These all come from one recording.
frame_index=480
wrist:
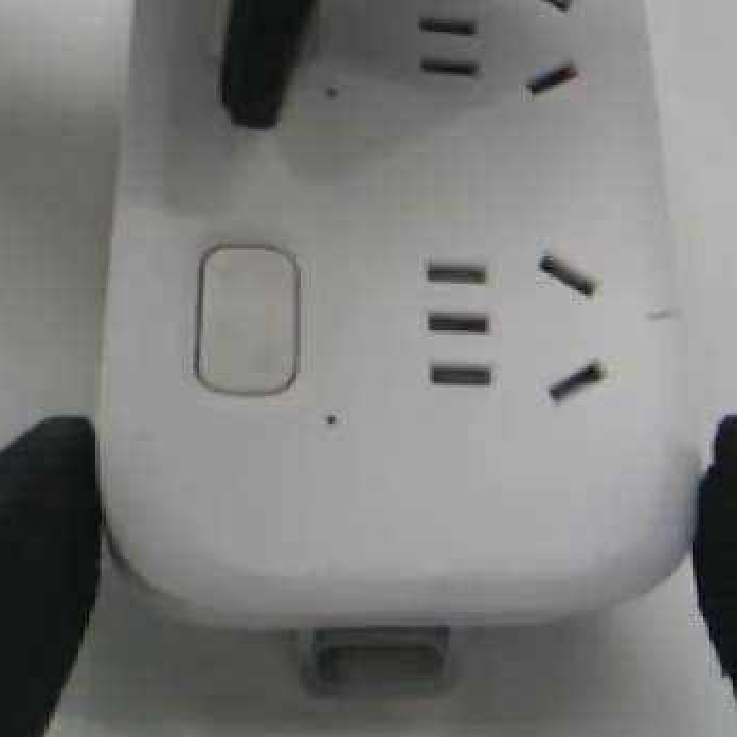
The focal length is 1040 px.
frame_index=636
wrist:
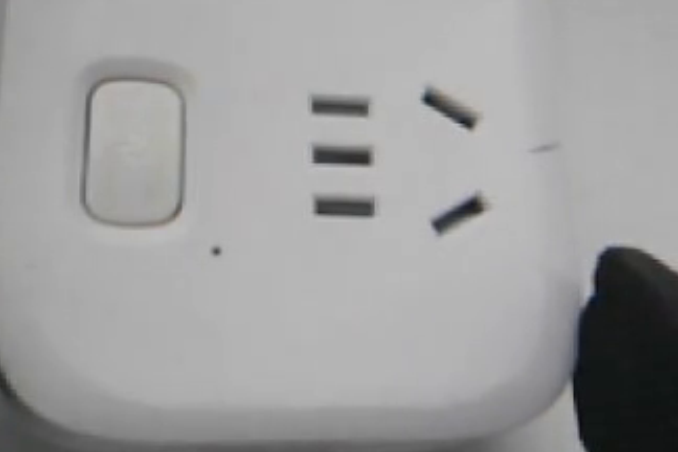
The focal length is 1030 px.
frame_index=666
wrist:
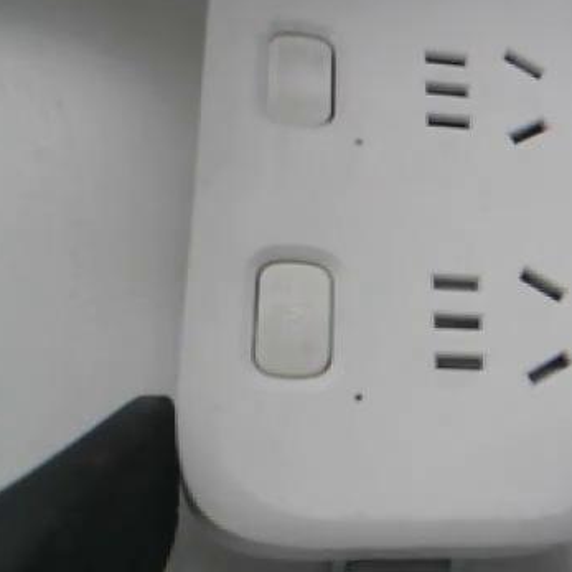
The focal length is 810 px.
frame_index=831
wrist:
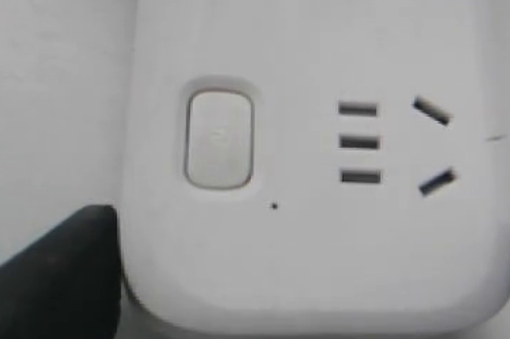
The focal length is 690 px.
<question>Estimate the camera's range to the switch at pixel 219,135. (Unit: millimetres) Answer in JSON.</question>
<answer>{"value_mm": 107}</answer>
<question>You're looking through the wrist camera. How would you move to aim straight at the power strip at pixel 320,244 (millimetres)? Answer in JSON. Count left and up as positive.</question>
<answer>{"left_mm": 1, "up_mm": 15}</answer>
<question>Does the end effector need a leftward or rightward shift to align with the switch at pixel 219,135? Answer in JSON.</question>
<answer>{"value": "left"}</answer>
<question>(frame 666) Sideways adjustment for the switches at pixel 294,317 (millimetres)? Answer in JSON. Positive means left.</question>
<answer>{"left_mm": 17}</answer>
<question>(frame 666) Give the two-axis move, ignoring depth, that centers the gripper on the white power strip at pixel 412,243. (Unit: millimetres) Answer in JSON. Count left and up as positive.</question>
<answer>{"left_mm": 1, "up_mm": 36}</answer>
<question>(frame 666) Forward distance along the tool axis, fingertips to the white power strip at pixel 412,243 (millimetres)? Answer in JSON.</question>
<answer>{"value_mm": 7}</answer>
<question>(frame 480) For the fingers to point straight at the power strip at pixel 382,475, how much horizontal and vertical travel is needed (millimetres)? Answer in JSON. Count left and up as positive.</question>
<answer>{"left_mm": 3, "up_mm": 10}</answer>
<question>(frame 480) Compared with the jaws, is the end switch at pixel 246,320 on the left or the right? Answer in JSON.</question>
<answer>{"value": "left"}</answer>
